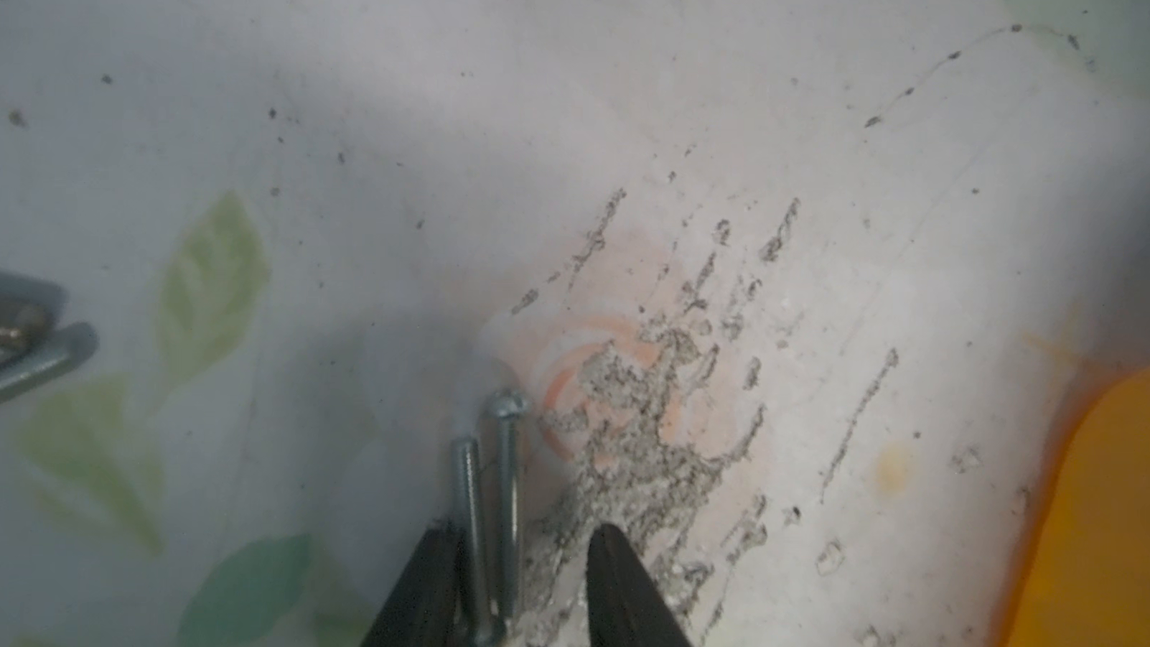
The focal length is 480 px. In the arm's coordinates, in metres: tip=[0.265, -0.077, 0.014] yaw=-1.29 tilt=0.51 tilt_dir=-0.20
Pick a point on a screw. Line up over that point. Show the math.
Screw: at (487, 630)
Spot straight below the gripper: (517, 522)
Error right in the picture ≈ -0.007 m
Error up in the picture ≈ -0.020 m
Picture right, in the arm's axes = (cos(yaw), sin(yaw)) = (cos(-1.29), sin(-1.29)) = (0.277, -0.961)
Picture up, in the arm's axes = (-sin(yaw), cos(yaw)) = (0.961, 0.277)
Move = error right × picture right + error up × picture up = -0.007 × (0.277, -0.961) + (-0.020) × (0.961, 0.277) = (-0.021, 0.001) m
New position = tip + move = (0.265, -0.077) + (-0.021, 0.001) = (0.244, -0.076) m
Length of the move = √((-0.021)² + 0.001²) = 0.021 m
Lined up to begin with (within 0.02 m)? 0.021 ≥ 0.02, so no
